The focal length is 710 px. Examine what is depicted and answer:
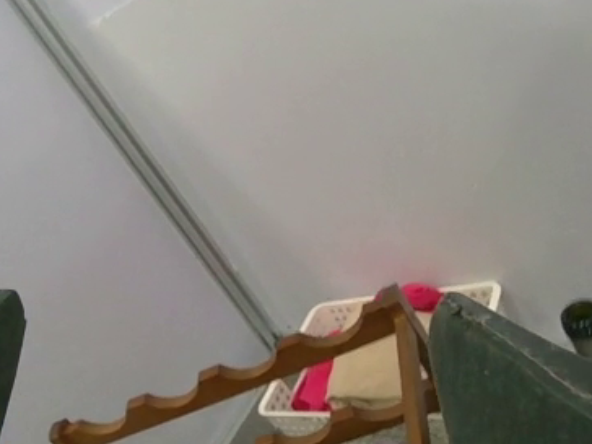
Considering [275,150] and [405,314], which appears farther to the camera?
[275,150]

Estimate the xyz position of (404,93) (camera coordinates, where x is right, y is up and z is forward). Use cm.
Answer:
(11.5, 13.9, 77.6)

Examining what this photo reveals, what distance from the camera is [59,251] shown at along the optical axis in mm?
967

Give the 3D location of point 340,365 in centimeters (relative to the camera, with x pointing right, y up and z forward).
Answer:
(5.3, -17.6, 87.6)

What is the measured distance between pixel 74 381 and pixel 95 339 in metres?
0.066

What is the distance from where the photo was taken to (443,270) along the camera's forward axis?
0.927 metres

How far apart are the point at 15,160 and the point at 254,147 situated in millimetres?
328

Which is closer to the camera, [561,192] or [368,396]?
[561,192]

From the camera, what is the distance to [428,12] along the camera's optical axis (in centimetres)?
69.8

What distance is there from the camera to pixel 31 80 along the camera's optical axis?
0.960 m

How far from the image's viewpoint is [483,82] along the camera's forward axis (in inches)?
28.31

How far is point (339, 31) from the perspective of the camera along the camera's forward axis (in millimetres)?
763

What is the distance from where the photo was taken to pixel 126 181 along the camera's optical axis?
105.8 cm

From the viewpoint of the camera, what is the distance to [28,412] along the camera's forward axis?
915mm

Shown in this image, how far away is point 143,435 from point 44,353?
0.681 feet

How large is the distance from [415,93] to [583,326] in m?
0.355

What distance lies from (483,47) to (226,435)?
0.684 meters

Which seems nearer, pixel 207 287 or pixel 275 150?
pixel 275 150

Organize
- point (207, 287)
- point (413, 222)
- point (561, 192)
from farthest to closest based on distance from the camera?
point (207, 287) > point (413, 222) > point (561, 192)

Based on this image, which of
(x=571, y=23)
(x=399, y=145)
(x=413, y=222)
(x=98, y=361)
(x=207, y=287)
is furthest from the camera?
(x=207, y=287)

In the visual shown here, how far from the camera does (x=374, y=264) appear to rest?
984 mm

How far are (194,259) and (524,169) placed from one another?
0.564m

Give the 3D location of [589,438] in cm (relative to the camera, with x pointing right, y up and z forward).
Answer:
(3.4, -2.6, 8.6)
